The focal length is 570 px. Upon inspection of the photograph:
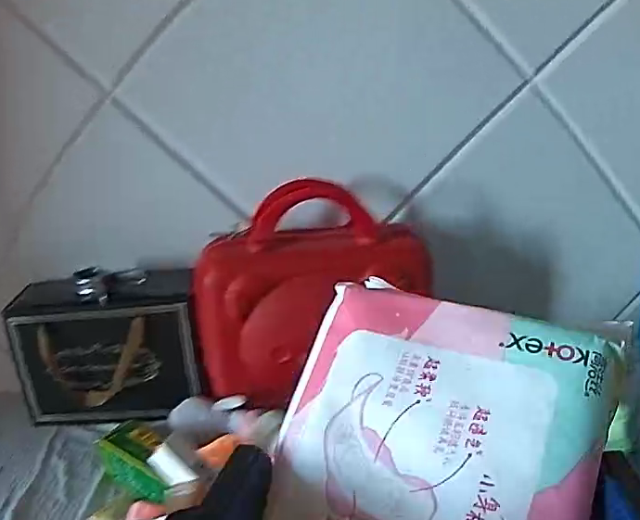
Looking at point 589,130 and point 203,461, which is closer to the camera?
point 203,461

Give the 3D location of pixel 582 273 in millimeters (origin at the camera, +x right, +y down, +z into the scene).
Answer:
(424, 18, 856)

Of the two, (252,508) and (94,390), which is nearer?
(252,508)

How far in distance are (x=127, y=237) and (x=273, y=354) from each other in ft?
0.944

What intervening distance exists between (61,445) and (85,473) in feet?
0.274

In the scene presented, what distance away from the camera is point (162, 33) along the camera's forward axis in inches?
27.90

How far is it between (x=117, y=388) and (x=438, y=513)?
69.0cm

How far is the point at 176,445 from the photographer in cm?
44.4

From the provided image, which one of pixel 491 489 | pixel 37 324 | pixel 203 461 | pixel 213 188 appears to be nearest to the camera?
pixel 491 489

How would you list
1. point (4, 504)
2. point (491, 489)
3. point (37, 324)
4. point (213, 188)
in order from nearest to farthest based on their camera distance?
point (491, 489) → point (4, 504) → point (37, 324) → point (213, 188)

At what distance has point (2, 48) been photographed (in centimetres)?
68.7

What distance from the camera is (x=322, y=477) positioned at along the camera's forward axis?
106 mm

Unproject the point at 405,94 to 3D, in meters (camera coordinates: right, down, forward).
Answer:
(0.112, -0.229, 0.757)

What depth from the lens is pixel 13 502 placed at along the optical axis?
0.572m

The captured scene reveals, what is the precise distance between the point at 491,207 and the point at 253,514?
77.0 cm

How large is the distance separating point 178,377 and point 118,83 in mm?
400

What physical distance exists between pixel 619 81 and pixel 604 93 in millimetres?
34

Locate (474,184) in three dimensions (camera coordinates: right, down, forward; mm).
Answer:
(220, -111, 801)

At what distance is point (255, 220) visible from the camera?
68.8 cm

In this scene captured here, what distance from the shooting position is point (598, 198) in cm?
82.1

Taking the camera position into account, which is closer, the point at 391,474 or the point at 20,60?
the point at 391,474

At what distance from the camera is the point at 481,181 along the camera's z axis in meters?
0.799

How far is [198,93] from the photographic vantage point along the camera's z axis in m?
0.736
